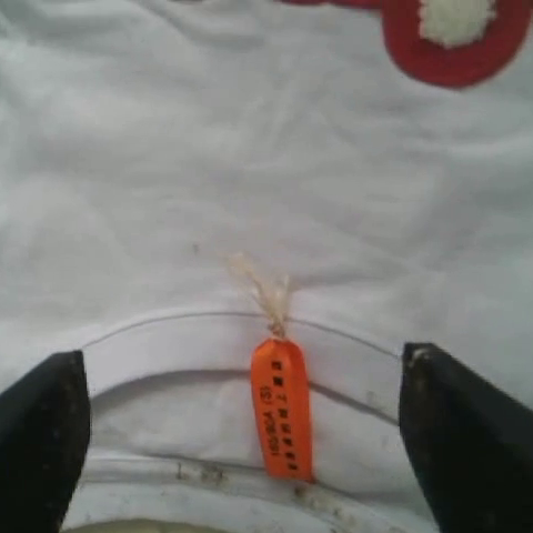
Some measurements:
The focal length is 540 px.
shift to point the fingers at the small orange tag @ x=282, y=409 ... right 1.3 cm, down 3.5 cm
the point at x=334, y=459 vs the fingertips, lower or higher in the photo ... lower
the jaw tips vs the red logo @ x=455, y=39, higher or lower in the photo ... lower
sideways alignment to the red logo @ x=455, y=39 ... right 6.1 cm
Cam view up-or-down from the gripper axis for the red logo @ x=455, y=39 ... up
